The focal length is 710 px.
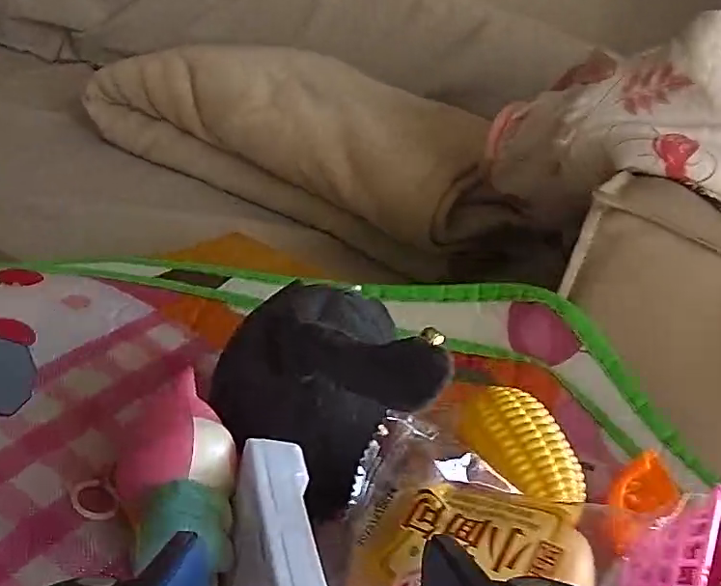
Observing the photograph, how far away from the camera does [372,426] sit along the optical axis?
0.777 ft

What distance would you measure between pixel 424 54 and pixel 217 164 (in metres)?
0.44

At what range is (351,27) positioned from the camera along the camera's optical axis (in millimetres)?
1059

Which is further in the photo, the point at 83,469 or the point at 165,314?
the point at 165,314

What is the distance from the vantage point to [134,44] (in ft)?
3.96

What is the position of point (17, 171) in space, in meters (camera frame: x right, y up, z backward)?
(-0.350, 0.134, -0.680)

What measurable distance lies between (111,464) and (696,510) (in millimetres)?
206

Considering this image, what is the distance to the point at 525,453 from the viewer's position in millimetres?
232

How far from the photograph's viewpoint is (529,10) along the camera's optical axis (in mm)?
1164

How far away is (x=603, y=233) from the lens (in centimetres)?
39.8

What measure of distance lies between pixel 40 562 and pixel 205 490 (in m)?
0.06

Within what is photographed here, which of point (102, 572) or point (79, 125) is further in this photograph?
point (79, 125)

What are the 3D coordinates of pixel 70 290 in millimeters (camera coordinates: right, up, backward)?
(-146, 4, -346)

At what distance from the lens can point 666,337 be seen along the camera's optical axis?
388 mm

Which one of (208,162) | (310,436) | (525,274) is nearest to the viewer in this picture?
(310,436)

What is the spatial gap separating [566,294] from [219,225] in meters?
0.35

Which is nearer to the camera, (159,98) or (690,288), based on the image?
(690,288)

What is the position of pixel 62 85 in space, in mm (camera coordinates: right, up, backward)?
(-442, 324, -994)

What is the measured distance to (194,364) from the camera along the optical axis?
32.1cm

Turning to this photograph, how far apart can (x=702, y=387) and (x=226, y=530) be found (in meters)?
0.30

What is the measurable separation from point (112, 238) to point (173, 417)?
424 millimetres

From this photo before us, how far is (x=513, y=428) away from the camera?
24.0 centimetres

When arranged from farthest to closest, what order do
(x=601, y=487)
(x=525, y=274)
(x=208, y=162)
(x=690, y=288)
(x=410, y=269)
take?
(x=525, y=274) > (x=208, y=162) > (x=410, y=269) > (x=690, y=288) > (x=601, y=487)
